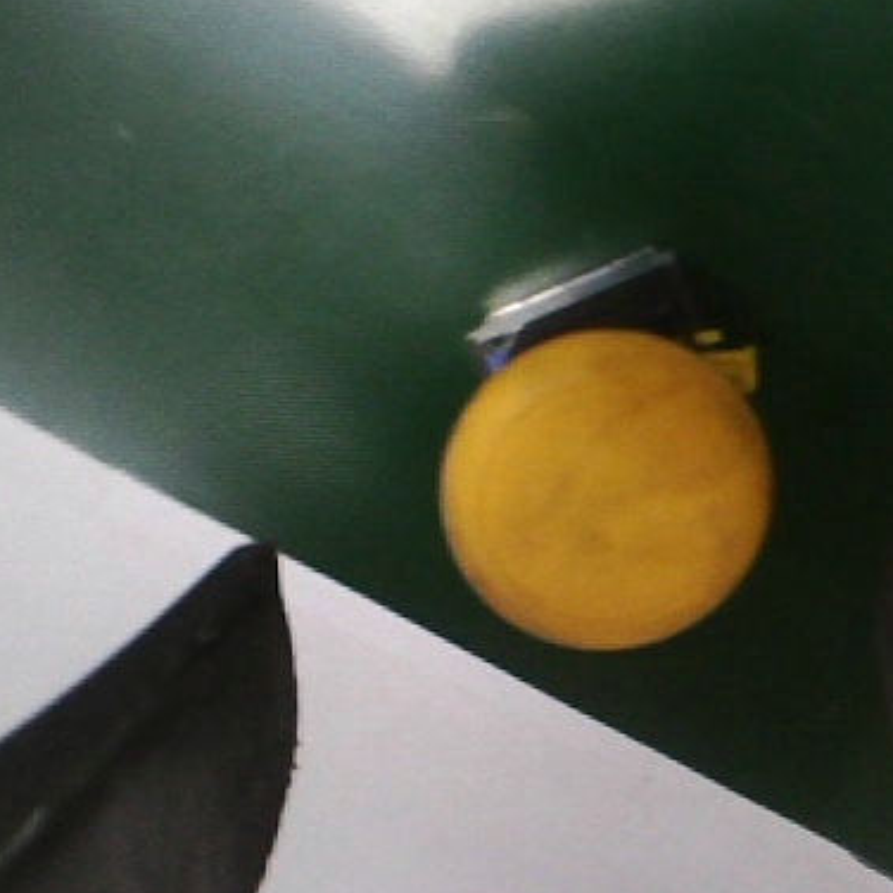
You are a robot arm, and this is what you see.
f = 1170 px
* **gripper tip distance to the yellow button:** 1.4 inches
